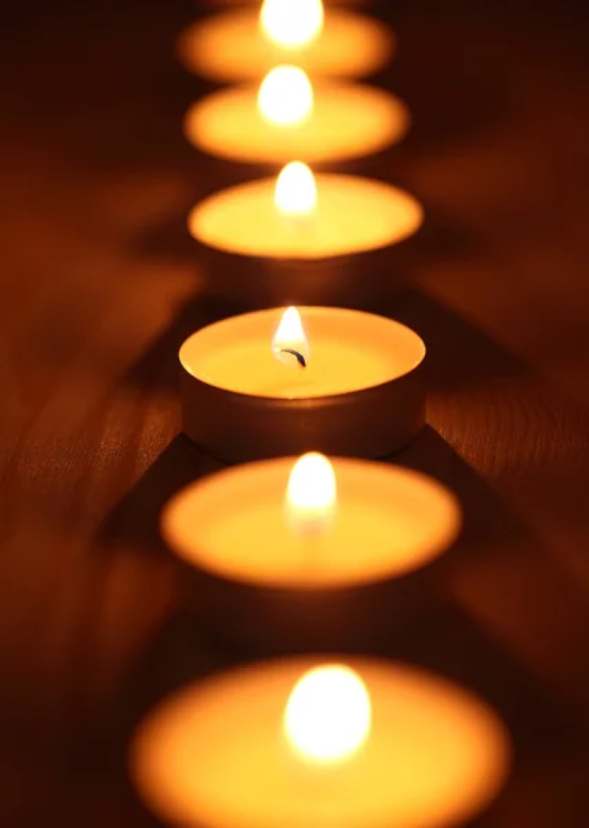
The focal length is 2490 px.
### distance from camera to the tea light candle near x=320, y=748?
280 mm.

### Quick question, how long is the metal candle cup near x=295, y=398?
36 mm.

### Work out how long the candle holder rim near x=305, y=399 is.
34 mm.

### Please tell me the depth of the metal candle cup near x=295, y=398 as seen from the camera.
357 mm.

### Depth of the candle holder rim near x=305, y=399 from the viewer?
356 mm.

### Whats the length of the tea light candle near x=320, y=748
43 mm.

